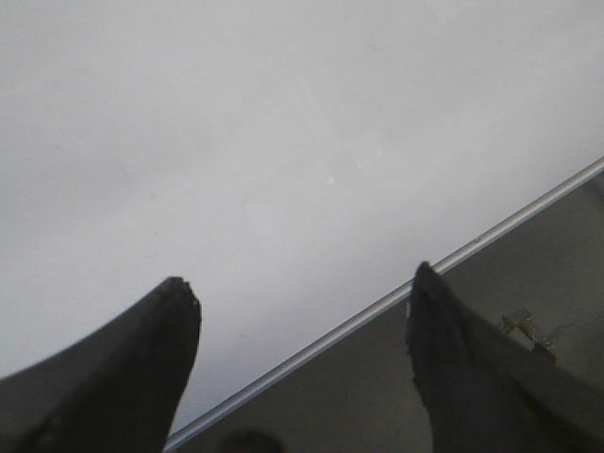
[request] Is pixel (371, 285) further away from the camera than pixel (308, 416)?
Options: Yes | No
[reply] No
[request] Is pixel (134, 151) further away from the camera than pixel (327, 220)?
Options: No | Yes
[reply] No
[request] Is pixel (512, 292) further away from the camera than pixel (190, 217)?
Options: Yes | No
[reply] Yes
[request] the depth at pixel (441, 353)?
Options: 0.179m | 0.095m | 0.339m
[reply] 0.095m
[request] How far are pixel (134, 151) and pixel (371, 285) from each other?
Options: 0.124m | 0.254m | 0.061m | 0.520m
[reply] 0.254m
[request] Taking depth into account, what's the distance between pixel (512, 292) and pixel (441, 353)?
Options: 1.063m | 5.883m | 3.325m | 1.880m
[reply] 1.063m
